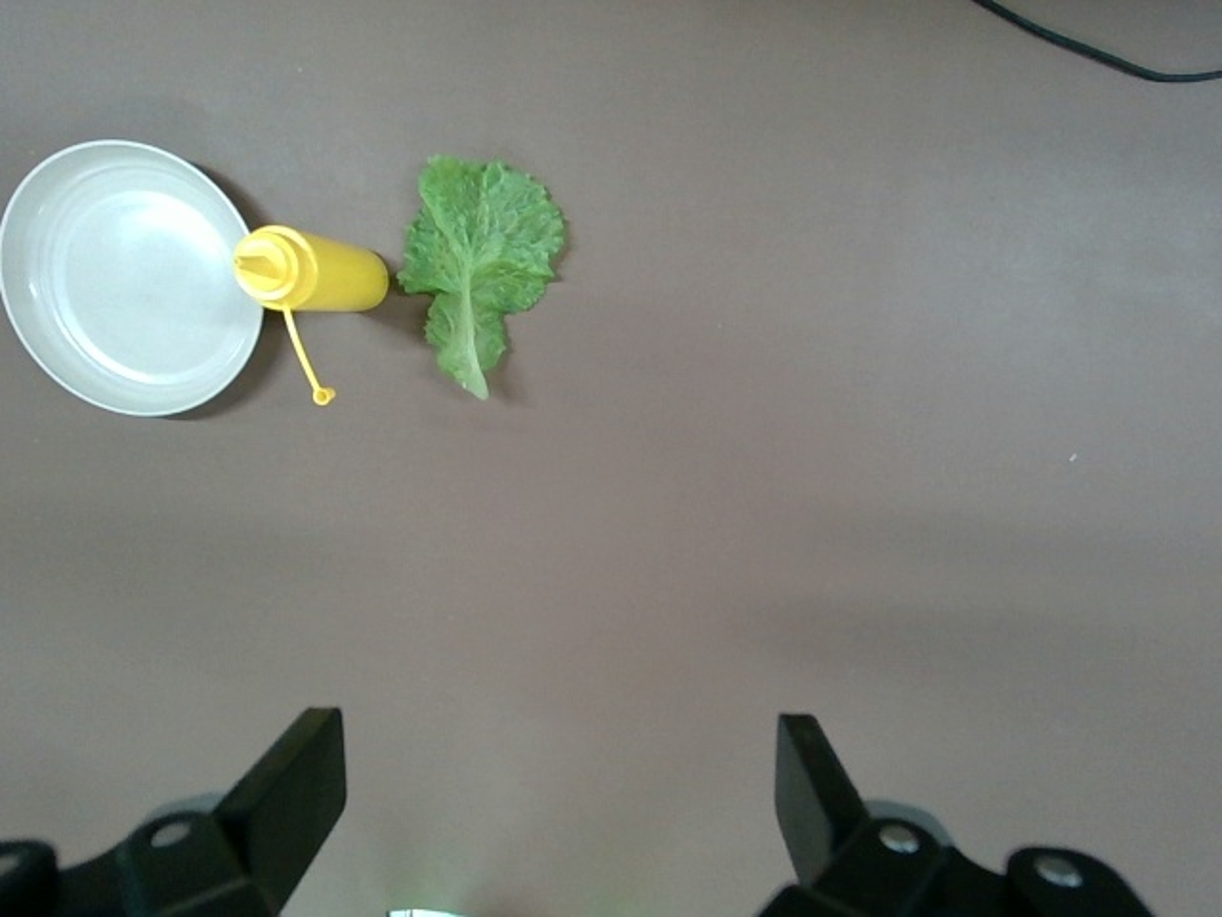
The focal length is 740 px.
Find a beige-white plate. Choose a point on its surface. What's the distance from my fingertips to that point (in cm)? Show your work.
Where the fingertips would meet: pixel (567, 731), depth ≈ 16.4 cm
Beige-white plate: pixel (123, 277), depth ≈ 56.1 cm
Ahead = object depth - fingertip depth = 56.1 - 16.4 = 39.7 cm
Right of the fingertips ≈ -36.7 cm
Down from the fingertips ≈ -20.1 cm
Distance = √(ahead² + right² + down²) = √(39.7² + (-36.7)² + (-20.1)²) = 57.7 cm
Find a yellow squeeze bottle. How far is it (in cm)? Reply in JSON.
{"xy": [327, 272], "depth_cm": 45.0}
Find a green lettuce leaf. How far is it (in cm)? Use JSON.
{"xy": [489, 241], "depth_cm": 53.7}
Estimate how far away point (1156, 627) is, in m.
0.595
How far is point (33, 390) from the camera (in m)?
0.588
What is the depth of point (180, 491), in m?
0.601
